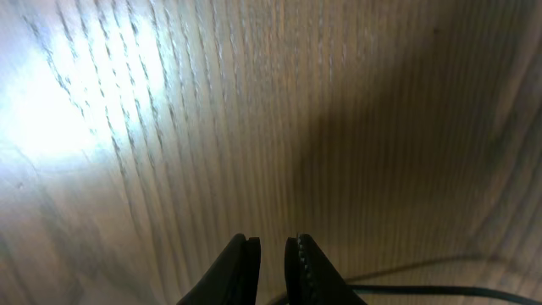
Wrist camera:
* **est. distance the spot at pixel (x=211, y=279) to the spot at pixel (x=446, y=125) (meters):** 0.121
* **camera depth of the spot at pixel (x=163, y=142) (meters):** 0.125
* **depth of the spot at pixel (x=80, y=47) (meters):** 0.107
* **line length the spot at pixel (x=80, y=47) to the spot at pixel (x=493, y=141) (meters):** 0.186
